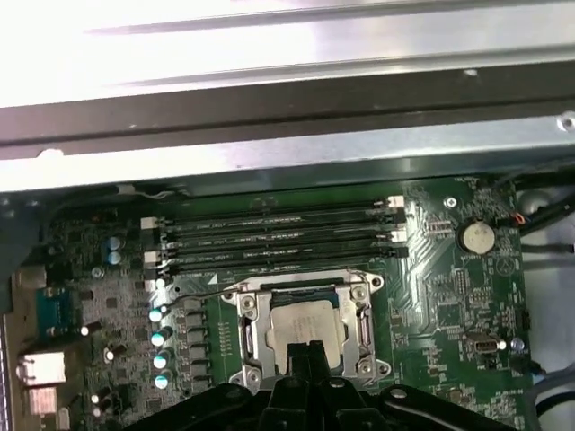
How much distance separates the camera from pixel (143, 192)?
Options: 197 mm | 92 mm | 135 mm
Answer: 197 mm
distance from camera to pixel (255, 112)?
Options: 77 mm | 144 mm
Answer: 77 mm
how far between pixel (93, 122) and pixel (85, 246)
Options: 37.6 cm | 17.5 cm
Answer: 17.5 cm
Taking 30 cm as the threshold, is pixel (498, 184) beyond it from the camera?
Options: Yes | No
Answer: No
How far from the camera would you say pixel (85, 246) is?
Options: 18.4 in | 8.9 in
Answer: 8.9 in
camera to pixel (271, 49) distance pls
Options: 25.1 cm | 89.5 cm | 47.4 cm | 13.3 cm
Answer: 25.1 cm
